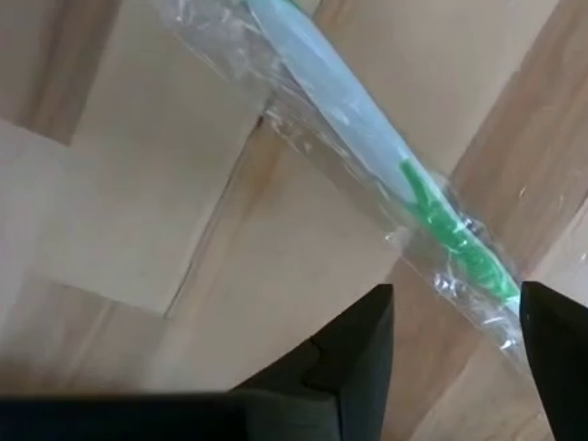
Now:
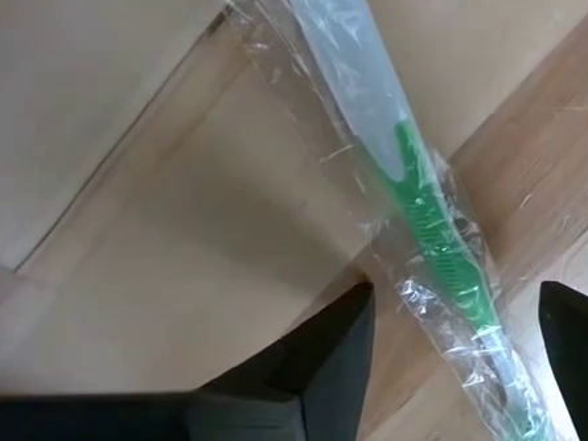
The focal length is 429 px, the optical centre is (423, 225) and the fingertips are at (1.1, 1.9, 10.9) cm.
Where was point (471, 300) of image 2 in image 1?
[492, 281]
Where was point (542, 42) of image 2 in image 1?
[504, 69]
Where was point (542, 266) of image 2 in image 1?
[551, 240]
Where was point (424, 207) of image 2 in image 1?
[437, 219]
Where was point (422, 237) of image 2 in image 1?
[440, 241]
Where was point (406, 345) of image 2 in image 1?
[449, 323]
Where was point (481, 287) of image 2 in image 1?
[498, 269]
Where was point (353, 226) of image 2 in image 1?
[387, 241]
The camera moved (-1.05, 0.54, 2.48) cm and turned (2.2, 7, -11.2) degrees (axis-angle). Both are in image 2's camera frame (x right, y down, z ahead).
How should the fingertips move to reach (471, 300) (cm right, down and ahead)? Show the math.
In image 1: (492, 281)
Lens distortion: small
With the camera's turn undone = (492, 281) rotated by (-2.2, -7, 11.2) degrees = (426, 304)
Disparity in x = 426 - 471 = -45 px
Pixels from centre = 426 - 423 = 3 px
Depth = (focal length · move right - pixels from centre · move ahead) / disparity = (429 · (-1.05) - 3 · 2.48) / (-45) = (-450.45 - 7.44) / (-45) = -457.89 / (-45) = 10.2 cm
Right of the camera = (x - centre x) · depth / focal length = (471 - 423) · 10.2 / 429 = 1.1 cm
Down from the camera = (y - centre y) · depth / focal length = (300 - 225) · 10.2 / 429 = 1.8 cm
From the fingertips = (right, down, depth) - fingertips = (1.1, 1.8, 10.2) - (1.1, 1.9, 10.9) = (0.0, -0.1, -0.7) cm
Would the fingertips close on that exact spot? yes
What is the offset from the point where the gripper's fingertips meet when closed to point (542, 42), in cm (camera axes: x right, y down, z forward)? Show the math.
In image 1: (504, 69)
Lens distortion: small
With the camera's turn undone = (504, 69) rotated by (-2.2, -7, 11.2) degrees = (476, 103)
Disparity in x = 476 - 542 = -66 px
Pixels from centre = 476 - 423 = 53 px
Depth = (focal length · move right - pixels from centre · move ahead) / disparity = (429 · (-1.05) - 53 · 2.48) / (-66) = (-450.45 - 131.44) / (-66) = -581.89 / (-66) = 8.8 cm
Right of the camera = (x - centre x) · depth / focal length = (542 - 423) · 8.8 / 429 = 2.4 cm
Down from the camera = (y - centre y) · depth / focal length = (42 - 225) · 8.8 / 429 = -3.8 cm
From the fingertips = (right, down, depth) - fingertips = (2.4, -3.8, 8.8) - (1.1, 1.9, 10.9) = (1.3, -5.7, -2.1) cm
Would the fingertips close on that exact spot? no
